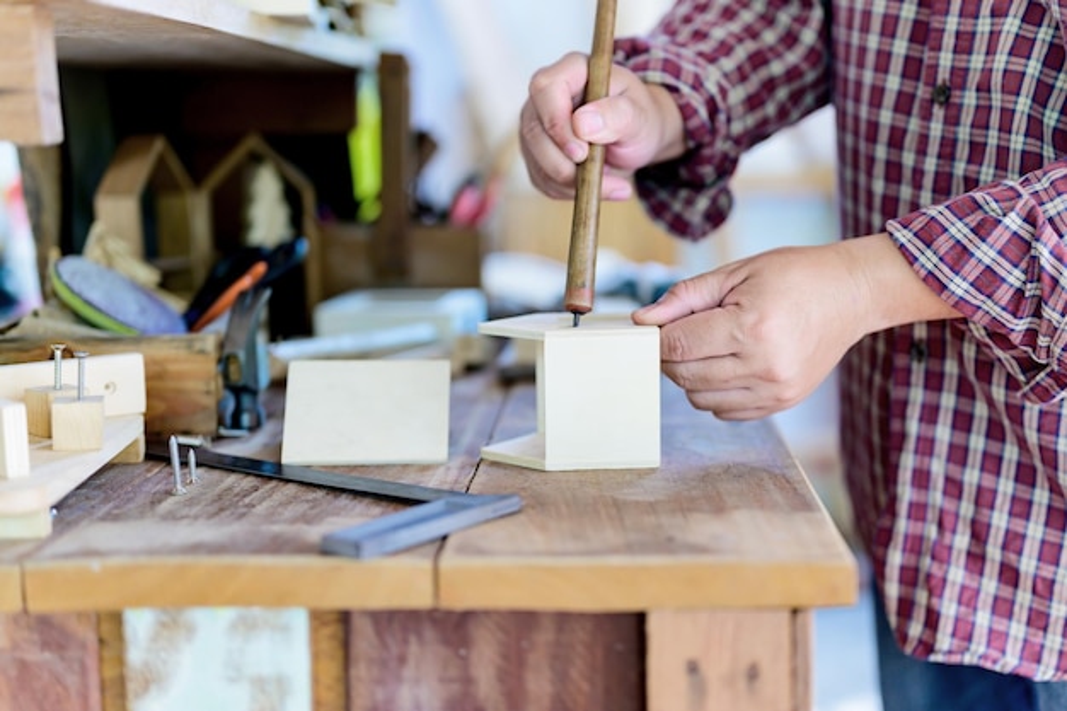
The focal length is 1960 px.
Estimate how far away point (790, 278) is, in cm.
135.2
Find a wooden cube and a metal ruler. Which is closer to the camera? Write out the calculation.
Wooden cube: pixel (587, 393), depth ~ 137.9 cm
Metal ruler: pixel (377, 531), depth ~ 117.7 cm
Depths: 117.7 < 137.9
Closer to the camera: metal ruler
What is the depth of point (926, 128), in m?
1.604
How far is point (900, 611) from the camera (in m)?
1.617
